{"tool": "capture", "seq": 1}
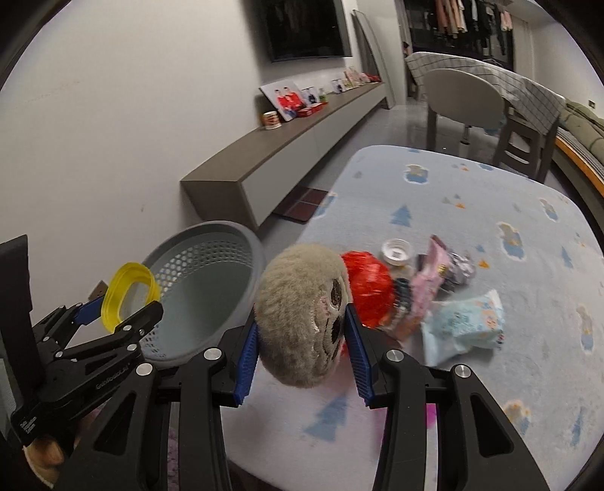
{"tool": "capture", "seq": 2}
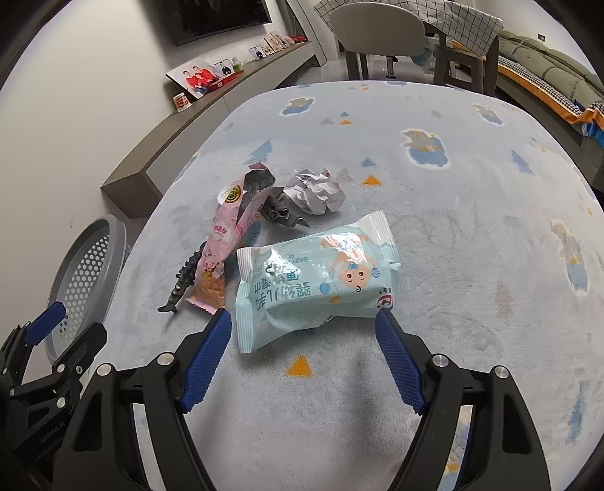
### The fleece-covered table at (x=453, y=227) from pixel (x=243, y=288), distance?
172 mm

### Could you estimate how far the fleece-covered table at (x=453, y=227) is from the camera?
163 mm

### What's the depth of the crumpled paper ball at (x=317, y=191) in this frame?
179 mm

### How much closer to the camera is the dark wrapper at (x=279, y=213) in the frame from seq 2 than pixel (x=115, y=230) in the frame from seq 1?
405 mm

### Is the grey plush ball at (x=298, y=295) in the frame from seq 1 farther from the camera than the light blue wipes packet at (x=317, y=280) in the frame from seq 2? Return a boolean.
false

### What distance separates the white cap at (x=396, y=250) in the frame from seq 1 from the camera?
299 mm

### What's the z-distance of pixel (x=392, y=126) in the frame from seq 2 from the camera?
257 mm

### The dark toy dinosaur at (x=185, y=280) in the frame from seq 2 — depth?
166 mm

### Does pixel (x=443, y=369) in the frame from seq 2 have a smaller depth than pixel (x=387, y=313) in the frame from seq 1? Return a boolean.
true

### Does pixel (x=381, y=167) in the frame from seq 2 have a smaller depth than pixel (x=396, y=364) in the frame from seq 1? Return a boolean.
false

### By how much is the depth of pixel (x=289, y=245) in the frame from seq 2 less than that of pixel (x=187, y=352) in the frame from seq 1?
88 mm

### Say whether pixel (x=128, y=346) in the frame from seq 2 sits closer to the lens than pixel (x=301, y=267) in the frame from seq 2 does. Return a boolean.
false

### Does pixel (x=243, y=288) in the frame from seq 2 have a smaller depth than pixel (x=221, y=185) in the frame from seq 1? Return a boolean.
true

